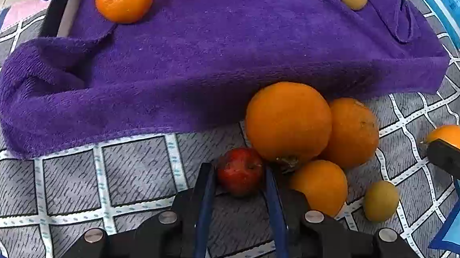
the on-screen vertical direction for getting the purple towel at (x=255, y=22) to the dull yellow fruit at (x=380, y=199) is down
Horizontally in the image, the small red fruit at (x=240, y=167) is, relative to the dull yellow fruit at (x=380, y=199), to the left.
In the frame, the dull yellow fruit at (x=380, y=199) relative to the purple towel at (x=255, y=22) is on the right.
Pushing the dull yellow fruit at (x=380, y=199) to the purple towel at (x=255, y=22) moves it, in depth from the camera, farther
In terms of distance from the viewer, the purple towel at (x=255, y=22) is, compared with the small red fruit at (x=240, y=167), farther.
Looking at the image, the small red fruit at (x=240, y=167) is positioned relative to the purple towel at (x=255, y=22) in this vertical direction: down.
